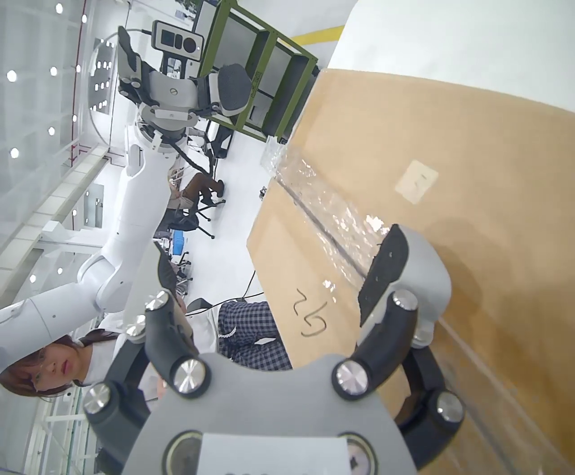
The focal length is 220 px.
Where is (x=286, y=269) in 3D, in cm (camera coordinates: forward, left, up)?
(22.3, -0.9, -4.2)

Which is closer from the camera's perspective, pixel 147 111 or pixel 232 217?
pixel 147 111

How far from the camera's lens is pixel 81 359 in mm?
704

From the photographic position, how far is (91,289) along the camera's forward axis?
0.408 meters

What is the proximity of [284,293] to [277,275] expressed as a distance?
2.2 cm

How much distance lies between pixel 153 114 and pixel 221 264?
2545 mm

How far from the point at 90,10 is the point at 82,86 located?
1.560m

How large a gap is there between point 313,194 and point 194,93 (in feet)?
0.690

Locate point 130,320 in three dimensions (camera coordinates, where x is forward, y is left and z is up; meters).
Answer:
(0.080, 0.056, -0.035)

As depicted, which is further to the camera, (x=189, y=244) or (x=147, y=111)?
(x=189, y=244)

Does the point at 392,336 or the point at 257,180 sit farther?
the point at 257,180

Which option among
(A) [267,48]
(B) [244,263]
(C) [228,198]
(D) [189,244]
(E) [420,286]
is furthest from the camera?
(D) [189,244]

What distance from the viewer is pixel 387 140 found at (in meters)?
0.136

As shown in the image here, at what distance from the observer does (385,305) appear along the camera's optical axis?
7.3 centimetres

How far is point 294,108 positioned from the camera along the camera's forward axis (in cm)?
159.4

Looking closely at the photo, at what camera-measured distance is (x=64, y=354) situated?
659 millimetres

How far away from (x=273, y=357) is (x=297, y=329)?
0.672m

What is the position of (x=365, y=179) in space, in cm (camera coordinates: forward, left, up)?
(14.8, -6.2, 3.4)

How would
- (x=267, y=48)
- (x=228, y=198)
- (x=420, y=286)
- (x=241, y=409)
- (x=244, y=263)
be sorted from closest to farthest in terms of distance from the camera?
(x=241, y=409)
(x=420, y=286)
(x=267, y=48)
(x=244, y=263)
(x=228, y=198)

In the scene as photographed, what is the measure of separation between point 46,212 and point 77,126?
2.131m

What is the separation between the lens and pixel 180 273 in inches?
153.73

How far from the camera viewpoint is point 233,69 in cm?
25.7

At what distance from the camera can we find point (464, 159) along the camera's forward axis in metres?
0.099
